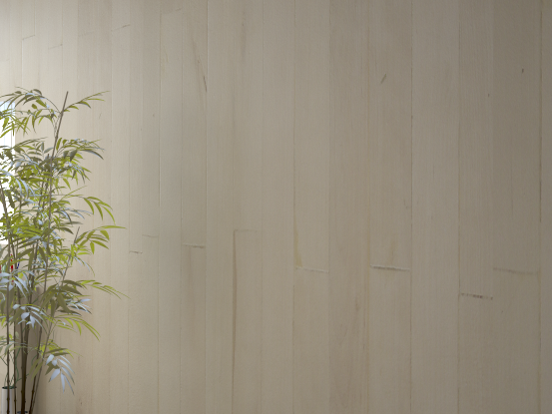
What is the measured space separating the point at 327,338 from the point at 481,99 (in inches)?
38.6

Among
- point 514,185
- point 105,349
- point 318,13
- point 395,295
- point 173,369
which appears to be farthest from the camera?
point 105,349

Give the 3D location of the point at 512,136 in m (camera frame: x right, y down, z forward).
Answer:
(0.63, -0.19, 2.40)

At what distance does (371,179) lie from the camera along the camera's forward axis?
2816 mm

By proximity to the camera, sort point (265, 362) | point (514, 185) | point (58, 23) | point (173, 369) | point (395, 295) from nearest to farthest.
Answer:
point (514, 185) → point (395, 295) → point (265, 362) → point (173, 369) → point (58, 23)

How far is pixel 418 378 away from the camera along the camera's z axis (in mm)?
2675

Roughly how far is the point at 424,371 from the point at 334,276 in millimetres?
463

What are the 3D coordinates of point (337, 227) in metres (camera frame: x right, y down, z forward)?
(0.20, 0.07, 2.94)

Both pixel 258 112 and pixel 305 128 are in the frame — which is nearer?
pixel 305 128

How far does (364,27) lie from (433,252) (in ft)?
2.49

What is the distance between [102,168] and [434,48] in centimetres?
211

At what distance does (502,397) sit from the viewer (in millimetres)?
2441

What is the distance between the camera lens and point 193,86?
361cm

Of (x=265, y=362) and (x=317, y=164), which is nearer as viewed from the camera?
(x=317, y=164)

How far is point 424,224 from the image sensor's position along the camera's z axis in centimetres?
265

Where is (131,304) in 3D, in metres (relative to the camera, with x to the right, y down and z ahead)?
(-0.66, 0.45, 4.02)

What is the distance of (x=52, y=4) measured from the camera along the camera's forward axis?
4.68 meters

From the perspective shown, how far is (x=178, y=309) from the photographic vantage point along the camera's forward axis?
12.2ft

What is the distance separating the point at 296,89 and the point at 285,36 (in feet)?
0.67

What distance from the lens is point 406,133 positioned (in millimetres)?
2698

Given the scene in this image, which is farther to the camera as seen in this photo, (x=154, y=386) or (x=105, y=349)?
(x=105, y=349)

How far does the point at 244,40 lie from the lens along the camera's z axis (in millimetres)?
3336

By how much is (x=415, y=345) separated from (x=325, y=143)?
740 mm
